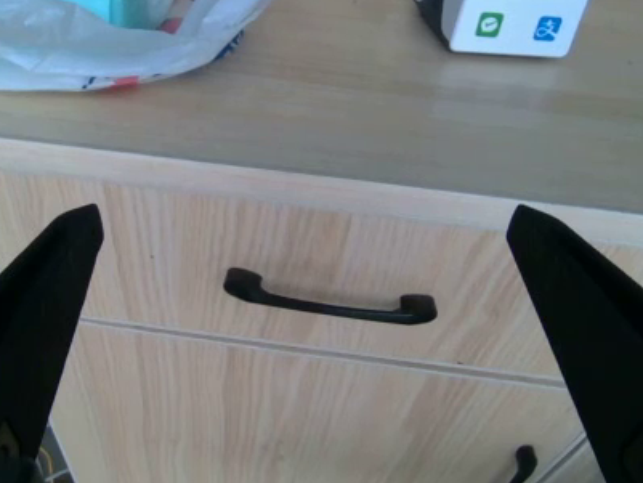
Input: distance camera the black bar handle at <329, 310>
Output: Roughly 301 millimeters from the viewpoint.
Input: The surface at <404, 342> or the surface at <266, 124>, which one's closer?
Output: The surface at <266, 124> is nearer the lens.
Input: Which one is deeper in the image, the surface at <361, 355> or the surface at <16, 381>?
Output: Looks like the surface at <361, 355>.
Input: From the camera, how far is the surface at <404, 288>?
Output: Close to 305 millimeters.
Input: In this picture, how far from the camera is the surface at <148, 398>?
Output: Depth: 404 millimeters.
Input: Distance of the surface at <477, 164> from the lens?
Output: Maybe 290 millimeters.
